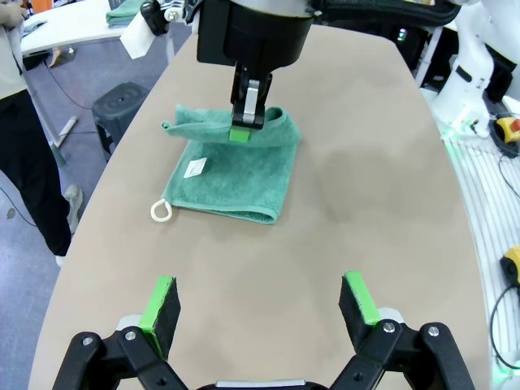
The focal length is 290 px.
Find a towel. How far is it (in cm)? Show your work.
Position in the image: (231, 175)
Opposite edges: (178, 163), (292, 166)
Span in the image = sqrt((292 - 178)**2 + (166 - 163)**2) = 114 px
Physical span ~ 17.1 cm
Distance from the camera = focal length * physical span / span in the image = 290 * 17.1 / 114 = 43.5 cm
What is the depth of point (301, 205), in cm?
40.0
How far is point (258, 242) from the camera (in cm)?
36.5
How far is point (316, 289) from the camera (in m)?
0.33
